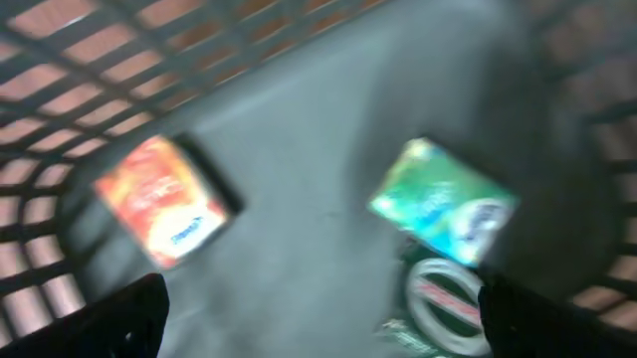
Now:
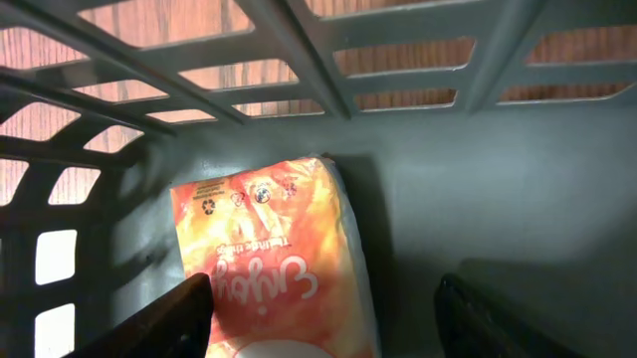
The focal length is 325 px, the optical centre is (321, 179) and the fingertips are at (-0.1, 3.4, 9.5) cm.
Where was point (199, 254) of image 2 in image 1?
[120, 199]
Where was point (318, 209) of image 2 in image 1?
[165, 155]
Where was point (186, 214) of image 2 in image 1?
[106, 186]
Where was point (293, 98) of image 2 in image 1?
[134, 115]
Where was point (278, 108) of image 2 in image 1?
[130, 124]
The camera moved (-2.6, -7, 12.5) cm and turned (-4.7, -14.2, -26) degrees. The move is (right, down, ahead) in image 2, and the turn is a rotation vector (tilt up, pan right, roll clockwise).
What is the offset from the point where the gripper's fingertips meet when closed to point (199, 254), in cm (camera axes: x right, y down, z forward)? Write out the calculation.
Match in image 1: (120, 199)
Lens distortion: small
With the camera's turn undone = (120, 199) rotated by (4.7, 14.2, 26) degrees = (231, 108)
Parallax in y = 108 - 254 = -146 px
Pixels from centre = 108 - 179 = -71 px
Depth = (focal length * move down - pixels from centre * move ahead) / parallax = (325 * (-7) - (-71) * 12.5) / (-146) = (-2275 - (-887.5)) / (-146) = -1387.5 / (-146) = 9.5 cm
Right of the camera = (x - centre x) * depth / focal length = (199 - 321) * 9.5 / 325 = -3.6 cm
Down from the camera = (y - centre y) * depth / focal length = (254 - 179) * 9.5 / 325 = 2.2 cm
Offset = (right, down, depth) - fingertips = (-3.6, 2.2, 9.5) - (-0.1, 3.4, 9.5) = (-3.5, -1.2, 0.0) cm
Between the fingers? maybe
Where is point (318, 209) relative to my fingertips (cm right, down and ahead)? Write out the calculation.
Match in image 1: (165, 155)
Lens distortion: small
With the camera's turn undone = (165, 155) rotated by (4.7, 14.2, 26) degrees = (281, 86)
Parallax in y = 86 - 209 = -123 px
Pixels from centre = 86 - 179 = -93 px
Depth = (focal length * move down - pixels from centre * move ahead) / parallax = (325 * (-7) - (-93) * 12.5) / (-123) = (-2275 - (-1162.5)) / (-123) = -1112.5 / (-123) = 9.0 cm
Right of the camera = (x - centre x) * depth / focal length = (318 - 321) * 9.0 / 325 = -0.1 cm
Down from the camera = (y - centre y) * depth / focal length = (209 - 179) * 9.0 / 325 = 0.8 cm
Offset = (right, down, depth) - fingertips = (-0.1, 0.8, 9.0) - (-0.1, 3.4, 9.5) = (0.0, -2.6, -0.5) cm
Between the fingers? no
